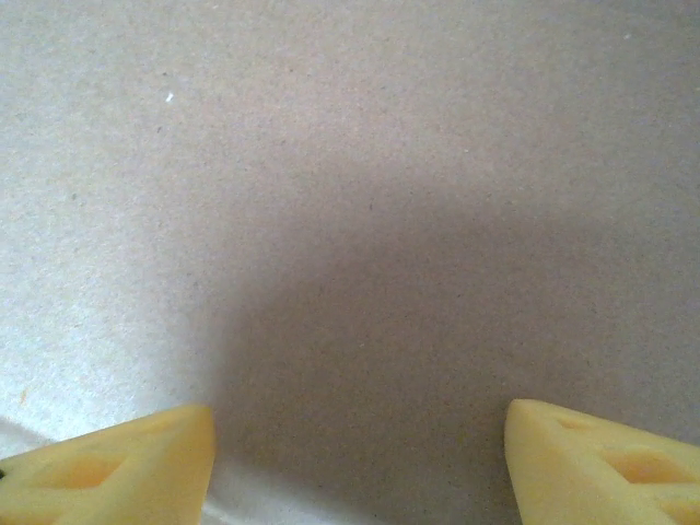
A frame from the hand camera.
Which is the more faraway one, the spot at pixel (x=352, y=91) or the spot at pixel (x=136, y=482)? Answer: The spot at pixel (x=352, y=91) is the more distant one.
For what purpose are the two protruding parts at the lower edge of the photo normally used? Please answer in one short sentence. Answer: They are normally used to grasp and hold objects.
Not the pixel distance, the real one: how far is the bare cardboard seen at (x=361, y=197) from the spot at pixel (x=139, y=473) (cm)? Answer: Looks like 7.1 cm.
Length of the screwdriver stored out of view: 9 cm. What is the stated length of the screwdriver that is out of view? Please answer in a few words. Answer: 9 cm
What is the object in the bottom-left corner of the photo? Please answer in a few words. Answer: A yellow gripper finger
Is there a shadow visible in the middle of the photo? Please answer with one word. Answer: Yes
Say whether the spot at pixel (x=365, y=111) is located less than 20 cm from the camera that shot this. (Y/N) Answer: Y
